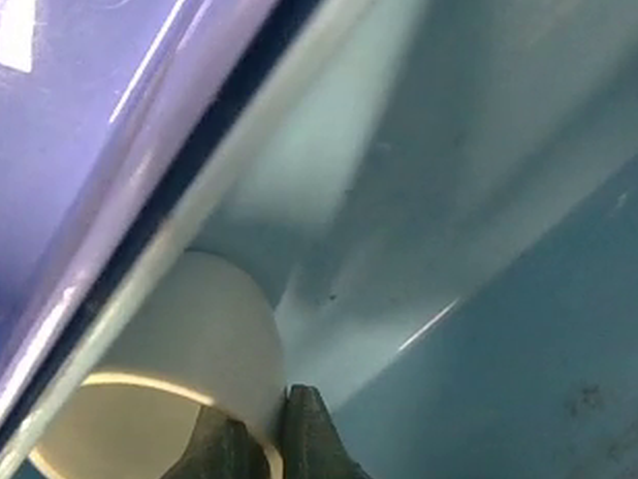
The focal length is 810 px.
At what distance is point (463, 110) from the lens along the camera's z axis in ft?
0.44

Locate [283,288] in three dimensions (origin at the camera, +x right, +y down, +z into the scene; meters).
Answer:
(-0.007, 0.010, 0.159)

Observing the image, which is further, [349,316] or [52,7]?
[349,316]

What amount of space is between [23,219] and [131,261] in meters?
0.09

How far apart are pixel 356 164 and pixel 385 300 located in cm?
3.2

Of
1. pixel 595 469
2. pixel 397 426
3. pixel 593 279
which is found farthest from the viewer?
pixel 397 426

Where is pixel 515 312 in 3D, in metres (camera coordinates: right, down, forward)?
(0.033, 0.012, 0.137)

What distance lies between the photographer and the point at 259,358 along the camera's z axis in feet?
0.43

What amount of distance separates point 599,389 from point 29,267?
0.11 m

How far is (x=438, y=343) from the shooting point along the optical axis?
6.02 inches

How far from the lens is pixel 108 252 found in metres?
0.07

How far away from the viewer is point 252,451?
0.11 meters

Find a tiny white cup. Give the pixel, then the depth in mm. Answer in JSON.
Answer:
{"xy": [166, 382], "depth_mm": 116}

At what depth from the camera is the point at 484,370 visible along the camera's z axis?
0.14m

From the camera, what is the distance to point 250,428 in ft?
0.39

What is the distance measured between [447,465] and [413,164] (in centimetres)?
5.1

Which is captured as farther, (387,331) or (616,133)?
(387,331)

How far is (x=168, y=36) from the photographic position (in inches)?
4.95
